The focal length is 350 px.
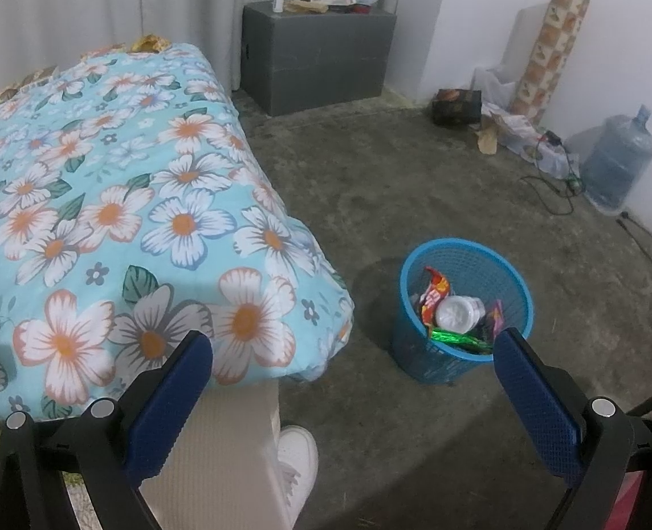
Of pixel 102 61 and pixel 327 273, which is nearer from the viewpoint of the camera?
pixel 327 273

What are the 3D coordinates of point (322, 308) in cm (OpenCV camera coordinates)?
(-0.3, 3.0, 23.8)

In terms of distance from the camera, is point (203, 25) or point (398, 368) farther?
point (203, 25)

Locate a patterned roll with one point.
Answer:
[550,45]

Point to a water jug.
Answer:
(618, 160)

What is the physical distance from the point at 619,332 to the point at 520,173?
2.362ft

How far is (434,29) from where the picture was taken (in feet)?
3.78

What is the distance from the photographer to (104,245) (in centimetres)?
20.2

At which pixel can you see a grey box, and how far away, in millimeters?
[317,54], 1112 millimeters

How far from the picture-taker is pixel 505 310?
61.0cm

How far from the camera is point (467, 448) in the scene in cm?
58.6

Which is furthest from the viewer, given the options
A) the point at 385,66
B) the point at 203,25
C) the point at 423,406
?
the point at 385,66

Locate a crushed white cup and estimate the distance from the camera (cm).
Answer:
(460, 311), 52.8 cm

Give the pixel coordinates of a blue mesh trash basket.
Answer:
[509,284]

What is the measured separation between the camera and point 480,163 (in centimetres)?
118.4

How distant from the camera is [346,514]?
0.50 meters

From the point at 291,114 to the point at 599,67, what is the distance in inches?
53.31

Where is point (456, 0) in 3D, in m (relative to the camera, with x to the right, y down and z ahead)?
(0.514, -1.069, 1.059)

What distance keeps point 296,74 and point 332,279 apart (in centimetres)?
111.8

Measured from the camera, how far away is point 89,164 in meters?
0.25

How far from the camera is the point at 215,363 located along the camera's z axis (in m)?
0.19

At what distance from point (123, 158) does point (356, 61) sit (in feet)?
4.01
